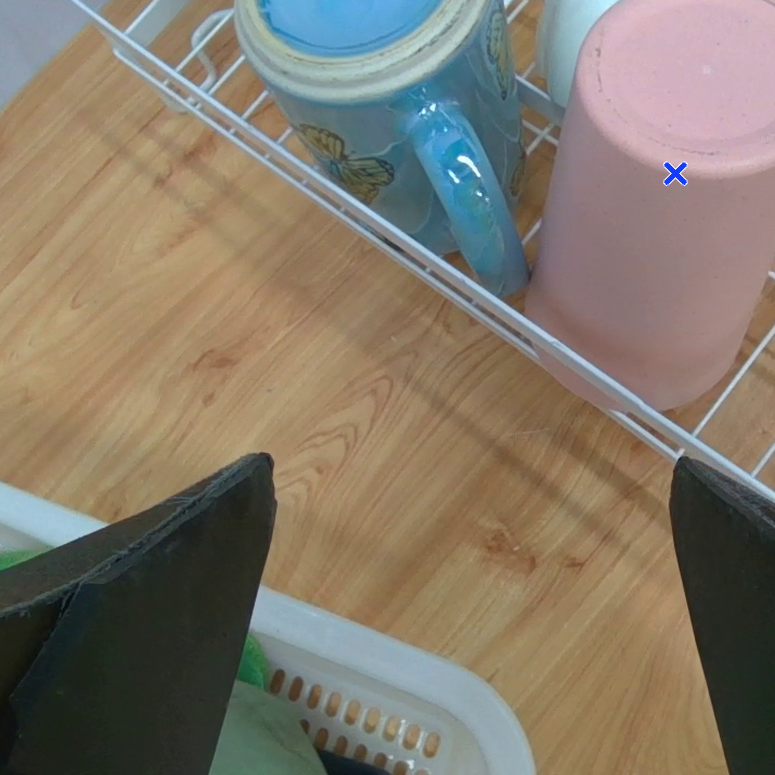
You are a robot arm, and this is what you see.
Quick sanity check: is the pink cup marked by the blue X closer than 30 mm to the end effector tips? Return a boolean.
false
